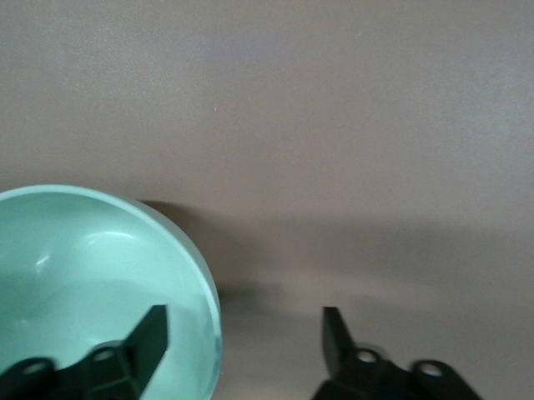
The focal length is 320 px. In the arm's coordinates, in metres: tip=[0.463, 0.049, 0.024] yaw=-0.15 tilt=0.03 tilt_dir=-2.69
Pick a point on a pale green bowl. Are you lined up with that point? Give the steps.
Pale green bowl: pixel (93, 276)
Going straight down, the gripper lands at: (251, 297)
Gap right in the picture ≈ -0.088 m
Gap up in the picture ≈ 0.017 m
Picture right, in the arm's axes = (cos(yaw), sin(yaw)) = (cos(-0.15), sin(-0.15)) = (0.989, -0.149)
Picture up, in the arm's axes = (-sin(yaw), cos(yaw)) = (0.149, 0.989)
Move = gap right × picture right + gap up × picture up = -0.088 × (0.989, -0.149) + 0.017 × (0.149, 0.989) = (-0.084, 0.030) m
New position = tip + move = (0.463, 0.049) + (-0.084, 0.030) = (0.379, 0.079) m
Distance to move = √((-0.084)² + 0.030²) = 0.089 m
Lined up (within 0.02 m)? 0.089 ≥ 0.02, so no
